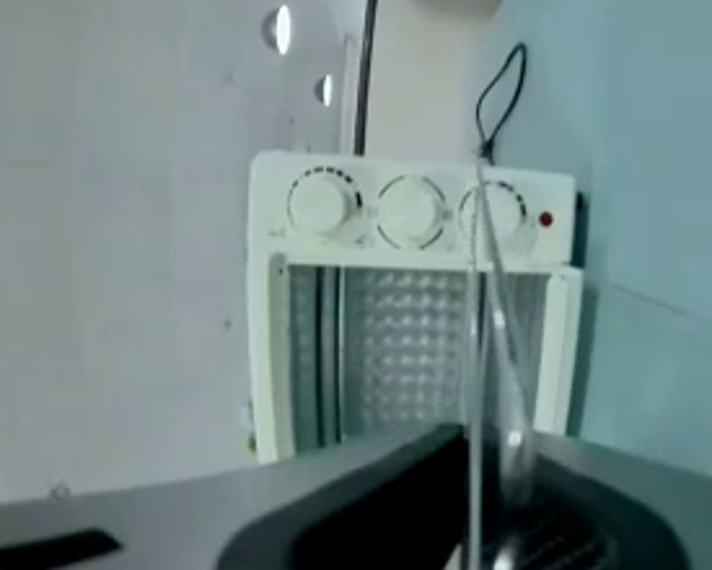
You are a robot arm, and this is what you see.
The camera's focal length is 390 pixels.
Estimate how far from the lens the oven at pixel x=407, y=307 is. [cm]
54.5
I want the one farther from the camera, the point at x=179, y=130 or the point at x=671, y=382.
point at x=179, y=130
